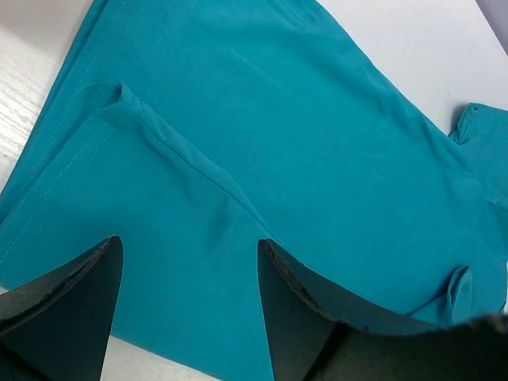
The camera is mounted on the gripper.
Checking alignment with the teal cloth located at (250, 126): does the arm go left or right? right
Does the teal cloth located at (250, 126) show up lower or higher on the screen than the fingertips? higher
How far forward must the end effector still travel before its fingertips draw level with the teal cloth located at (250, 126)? 15 cm
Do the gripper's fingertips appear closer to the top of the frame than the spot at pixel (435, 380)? yes
